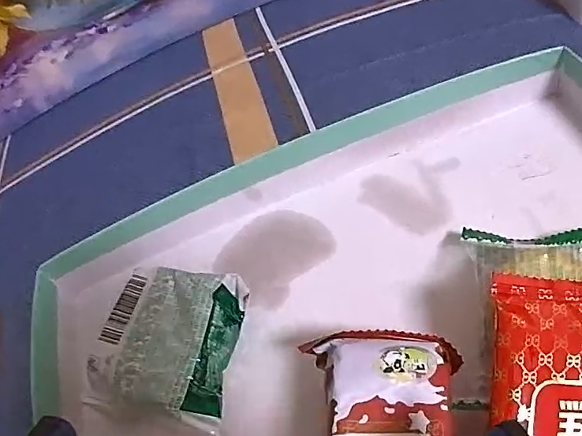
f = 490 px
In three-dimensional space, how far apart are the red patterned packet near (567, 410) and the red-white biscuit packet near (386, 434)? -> Approx. 5.8 centimeters
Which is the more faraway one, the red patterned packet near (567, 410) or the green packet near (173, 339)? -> The green packet
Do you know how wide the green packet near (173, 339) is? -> Approx. 5.8 centimeters
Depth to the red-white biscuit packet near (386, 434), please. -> Approx. 14.1 centimeters
